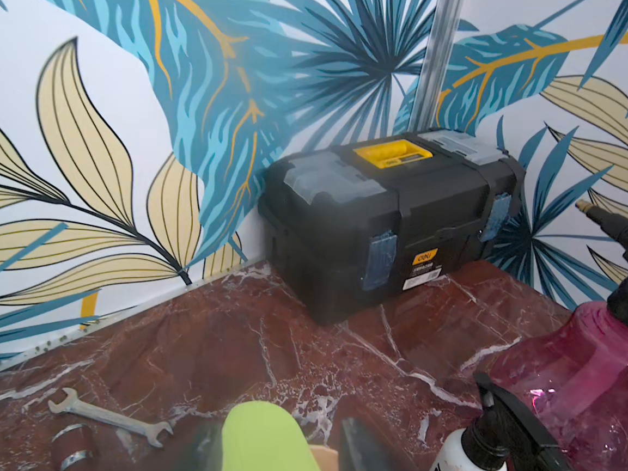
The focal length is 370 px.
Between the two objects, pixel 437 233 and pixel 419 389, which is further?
pixel 437 233

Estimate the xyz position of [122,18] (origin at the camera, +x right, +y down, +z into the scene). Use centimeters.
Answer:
(-21.1, -22.4, 37.8)

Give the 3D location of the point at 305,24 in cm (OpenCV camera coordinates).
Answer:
(-1.4, -29.2, 53.6)

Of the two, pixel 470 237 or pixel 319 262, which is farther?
pixel 470 237

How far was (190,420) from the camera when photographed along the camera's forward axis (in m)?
0.409

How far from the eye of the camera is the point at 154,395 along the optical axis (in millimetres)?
425

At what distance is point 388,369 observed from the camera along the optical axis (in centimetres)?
50.1

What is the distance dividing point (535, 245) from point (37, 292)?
2.660 ft

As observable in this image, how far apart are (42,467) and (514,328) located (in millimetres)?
633

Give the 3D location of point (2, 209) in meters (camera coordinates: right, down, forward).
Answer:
(-0.350, -0.027, 0.376)

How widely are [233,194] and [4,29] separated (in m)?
0.336

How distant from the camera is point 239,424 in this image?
253 mm

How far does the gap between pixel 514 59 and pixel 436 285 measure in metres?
0.383

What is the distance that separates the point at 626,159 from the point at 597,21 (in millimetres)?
190

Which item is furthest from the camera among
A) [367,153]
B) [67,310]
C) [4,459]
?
[367,153]

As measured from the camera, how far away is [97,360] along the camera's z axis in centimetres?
44.7

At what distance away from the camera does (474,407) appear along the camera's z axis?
47.9 centimetres

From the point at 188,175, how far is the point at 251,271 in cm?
18.9

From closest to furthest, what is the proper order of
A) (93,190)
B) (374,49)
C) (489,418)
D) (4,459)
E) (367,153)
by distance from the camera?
(489,418) < (4,459) < (93,190) < (367,153) < (374,49)

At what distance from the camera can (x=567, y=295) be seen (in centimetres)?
70.1

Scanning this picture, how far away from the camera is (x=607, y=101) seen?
57.9 centimetres

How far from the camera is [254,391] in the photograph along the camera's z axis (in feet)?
1.470

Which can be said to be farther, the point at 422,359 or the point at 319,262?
the point at 422,359
